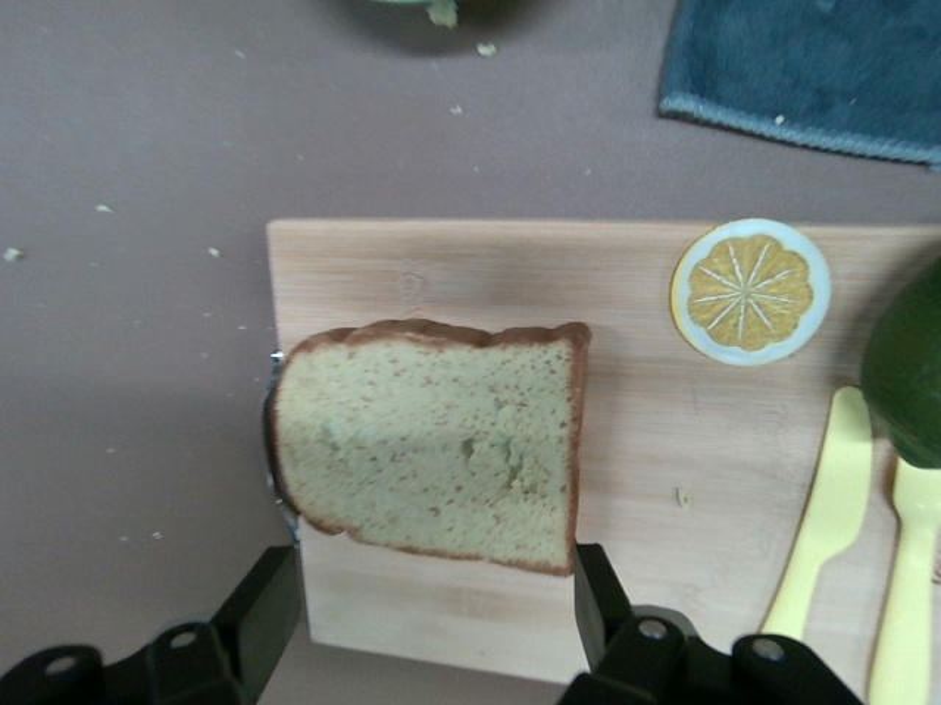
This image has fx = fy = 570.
1. How close are the fingertips to the bread slice @ (x=427, y=434), distance-wise (centimeters)?
9.5 cm
2. on the wrist cam picture how far up or down is the wooden cutting board @ (x=678, y=422) from where the fingers aim
Use centimeters.
Up 2.1 cm
3. How far does the hand need to go straight ahead to be even with the wooden cutting board @ (x=678, y=422) (centimeters)?
8.5 cm
4. Does the wooden cutting board @ (x=678, y=422) lie on the left-hand or right-hand side of the gripper?
Right
